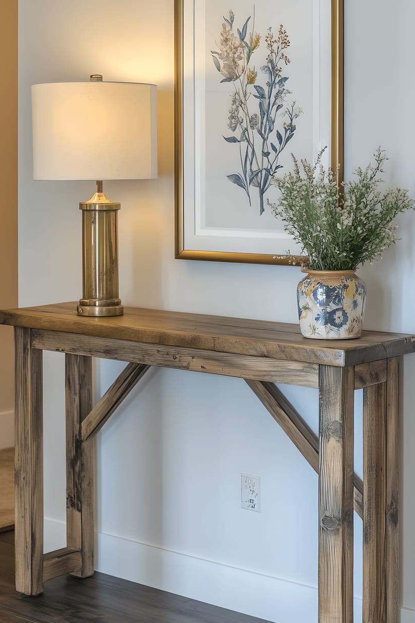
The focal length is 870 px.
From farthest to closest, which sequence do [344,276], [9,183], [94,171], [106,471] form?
[9,183]
[106,471]
[94,171]
[344,276]

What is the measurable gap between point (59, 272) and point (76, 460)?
0.68 m

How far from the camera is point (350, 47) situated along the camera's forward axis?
7.88 feet

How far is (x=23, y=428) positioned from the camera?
2847 mm

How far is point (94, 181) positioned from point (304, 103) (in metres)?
0.93

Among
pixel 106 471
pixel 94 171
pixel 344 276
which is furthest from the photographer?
pixel 106 471

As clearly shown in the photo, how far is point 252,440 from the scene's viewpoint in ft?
8.98

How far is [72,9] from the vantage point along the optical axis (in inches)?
120

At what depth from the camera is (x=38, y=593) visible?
9.43 ft

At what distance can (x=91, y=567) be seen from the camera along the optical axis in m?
3.08

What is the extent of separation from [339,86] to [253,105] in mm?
291

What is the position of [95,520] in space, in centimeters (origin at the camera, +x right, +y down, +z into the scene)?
(-40, 75, 317)

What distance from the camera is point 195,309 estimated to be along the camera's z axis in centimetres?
283

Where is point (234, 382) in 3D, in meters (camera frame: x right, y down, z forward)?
(0.08, 0.22, 2.76)

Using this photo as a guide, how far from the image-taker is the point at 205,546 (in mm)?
2865

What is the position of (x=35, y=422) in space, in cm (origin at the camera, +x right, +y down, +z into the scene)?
(-56, 36, 285)

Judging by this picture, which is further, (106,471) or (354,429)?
(106,471)

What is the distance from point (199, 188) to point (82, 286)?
1.87 ft

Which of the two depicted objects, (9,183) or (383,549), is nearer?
(383,549)

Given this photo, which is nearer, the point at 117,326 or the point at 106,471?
the point at 117,326

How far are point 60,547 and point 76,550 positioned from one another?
190 mm

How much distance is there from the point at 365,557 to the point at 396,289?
29.2 inches

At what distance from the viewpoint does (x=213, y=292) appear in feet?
9.12
